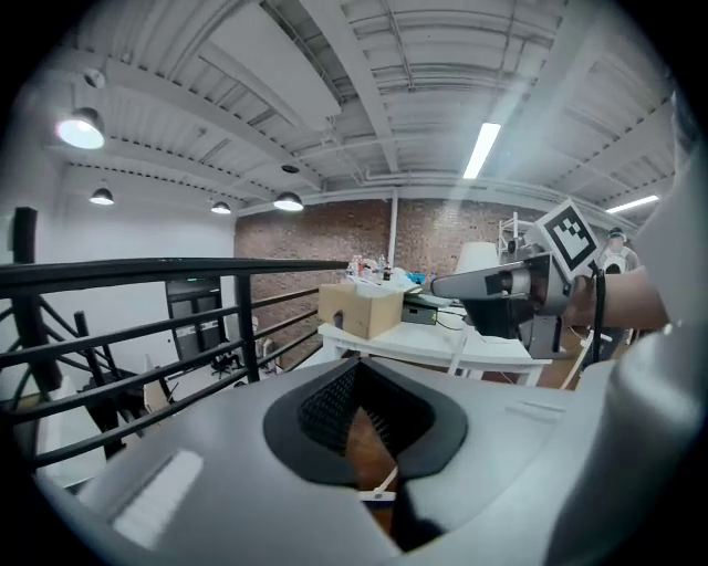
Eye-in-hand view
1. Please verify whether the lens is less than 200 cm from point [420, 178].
No
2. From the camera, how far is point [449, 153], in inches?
87.5 in
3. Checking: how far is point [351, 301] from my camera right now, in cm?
52.5 cm
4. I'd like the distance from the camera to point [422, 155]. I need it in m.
2.448 m
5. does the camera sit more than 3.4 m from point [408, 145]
No
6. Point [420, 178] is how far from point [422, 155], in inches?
16.8 in
